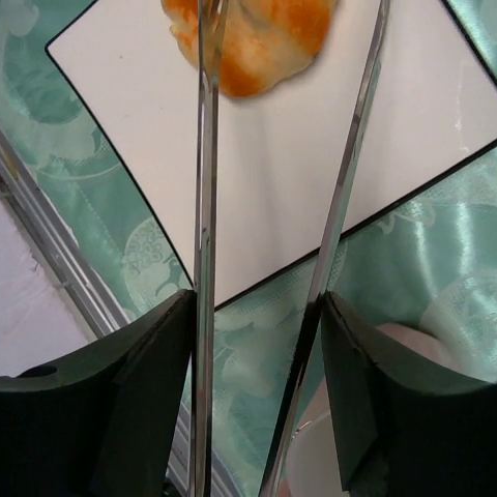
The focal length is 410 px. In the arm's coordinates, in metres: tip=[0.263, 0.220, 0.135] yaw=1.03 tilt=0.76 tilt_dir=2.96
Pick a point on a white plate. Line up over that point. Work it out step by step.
White plate: pixel (438, 113)
Going straight down, the gripper lands at: (320, 250)
Error right in the image ≈ 0.062 m
Error up in the image ≈ 0.078 m
Image right, in the arm's axes = (cos(yaw), sin(yaw)) = (cos(1.03), sin(1.03)) = (0.515, 0.857)
Image up, in the arm's axes = (-sin(yaw), cos(yaw)) = (-0.857, 0.515)
Move = error right × image right + error up × image up = 0.062 × (0.515, 0.857) + 0.078 × (-0.857, 0.515) = (-0.035, 0.093) m
New position = tip + move = (0.263, 0.220) + (-0.035, 0.093) = (0.228, 0.313) m
Length of the move = √((-0.035)² + 0.093²) = 0.099 m
Lined up before moving (within 0.02 m)? 0.099 ≥ 0.02, so no
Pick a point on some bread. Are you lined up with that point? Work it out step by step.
Bread: pixel (272, 36)
Going straight down, the gripper lands at: (320, 250)
Error right in the image ≈ -0.023 m
Error up in the image ≈ 0.117 m
Image right, in the arm's axes = (cos(yaw), sin(yaw)) = (cos(1.03), sin(1.03)) = (0.515, 0.857)
Image up, in the arm's axes = (-sin(yaw), cos(yaw)) = (-0.857, 0.515)
Move = error right × image right + error up × image up = -0.023 × (0.515, 0.857) + 0.117 × (-0.857, 0.515) = (-0.112, 0.041) m
New position = tip + move = (0.263, 0.220) + (-0.112, 0.041) = (0.151, 0.261) m
Length of the move = √((-0.112)² + 0.041²) = 0.119 m
Lined up (within 0.02 m)? 0.119 ≥ 0.02, so no
